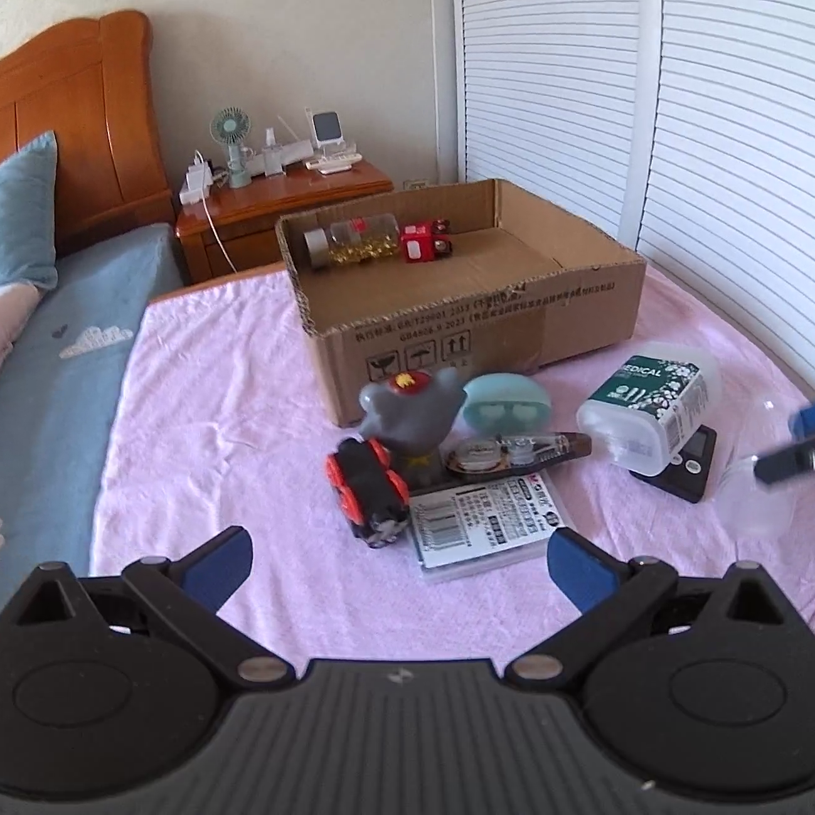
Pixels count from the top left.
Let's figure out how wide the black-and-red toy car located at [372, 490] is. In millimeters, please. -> 30 millimeters
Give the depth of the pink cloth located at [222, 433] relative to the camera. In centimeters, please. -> 30.9 centimeters
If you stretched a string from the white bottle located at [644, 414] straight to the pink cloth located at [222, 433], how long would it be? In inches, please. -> 10.5 inches
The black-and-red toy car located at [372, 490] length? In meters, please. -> 0.056 meters
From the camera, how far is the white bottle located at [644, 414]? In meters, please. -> 0.224 meters
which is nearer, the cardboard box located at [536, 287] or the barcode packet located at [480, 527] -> the barcode packet
